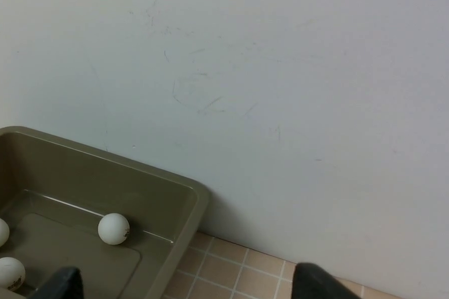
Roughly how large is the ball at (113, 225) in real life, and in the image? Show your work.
Physical size ≈ 4.0 cm
Opposite edges: (113, 213), (113, 244)
Size in pixels = 244 - 213 = 31 px
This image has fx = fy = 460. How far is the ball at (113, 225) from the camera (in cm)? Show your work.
Depth = focal length × physical size / size in pixels = 460 × 4.0 / 31 = 59.4 cm
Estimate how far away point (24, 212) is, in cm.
62.2
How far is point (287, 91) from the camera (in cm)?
43.8
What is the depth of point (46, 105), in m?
0.574
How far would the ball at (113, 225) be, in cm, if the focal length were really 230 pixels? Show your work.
Depth = focal length × physical size / size in pixels = 230 × 4.0 / 31 = 29.7 cm
